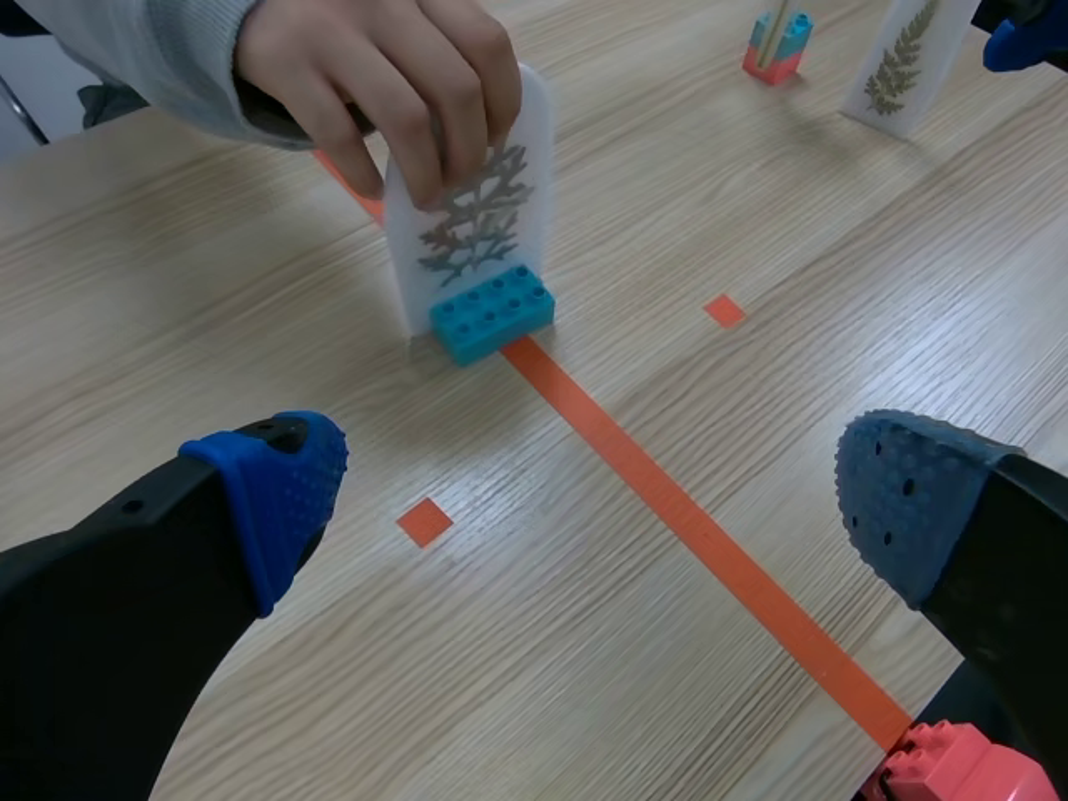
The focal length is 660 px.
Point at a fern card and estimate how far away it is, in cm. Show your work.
Location: (906, 67)
Edges: (876, 40), (947, 74)
Size in pixels = √((947 - 876)² + (74 - 40)²) = 79 px
Real size ≈ 5.3 cm
Depth = focal length × real size / size in pixels = 660 × 5.3 / 79 = 44.3 cm
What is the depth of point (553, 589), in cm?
30.4
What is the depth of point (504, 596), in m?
0.302
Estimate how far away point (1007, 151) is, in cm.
48.2
